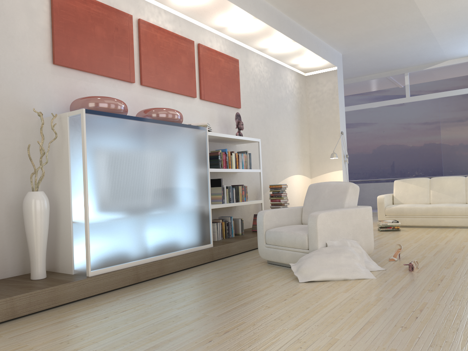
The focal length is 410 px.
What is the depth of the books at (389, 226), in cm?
681.9
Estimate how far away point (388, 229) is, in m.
6.810
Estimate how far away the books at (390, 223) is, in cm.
682.0
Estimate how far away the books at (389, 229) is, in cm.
681.7
